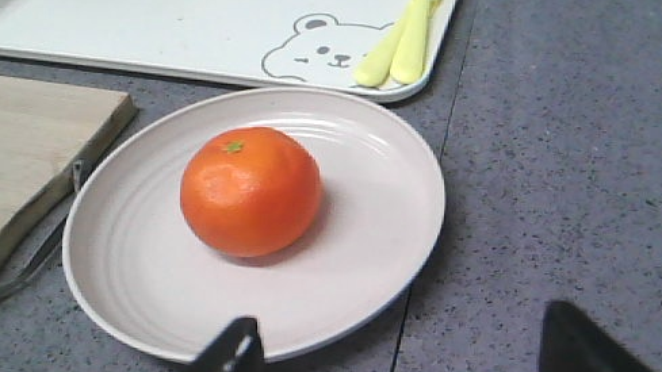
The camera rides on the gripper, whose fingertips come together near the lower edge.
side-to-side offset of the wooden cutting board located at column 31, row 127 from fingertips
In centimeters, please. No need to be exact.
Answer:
Best guess: 23 cm left.
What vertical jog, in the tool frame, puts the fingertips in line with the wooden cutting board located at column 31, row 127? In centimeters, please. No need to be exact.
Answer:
Go 5 cm down.
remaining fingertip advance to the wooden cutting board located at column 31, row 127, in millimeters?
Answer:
Still 308 mm.
